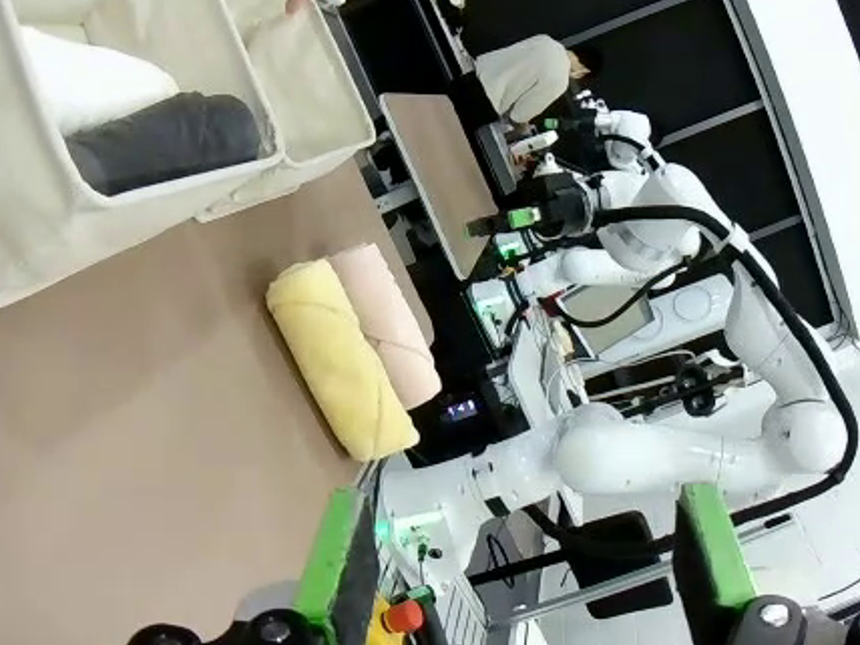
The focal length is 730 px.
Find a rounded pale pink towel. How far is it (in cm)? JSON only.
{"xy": [386, 318], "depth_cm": 87.2}
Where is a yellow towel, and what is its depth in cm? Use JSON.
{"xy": [342, 368], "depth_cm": 71.3}
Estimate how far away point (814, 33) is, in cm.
371.0
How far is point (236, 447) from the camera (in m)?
0.572
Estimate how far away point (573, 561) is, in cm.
248.5
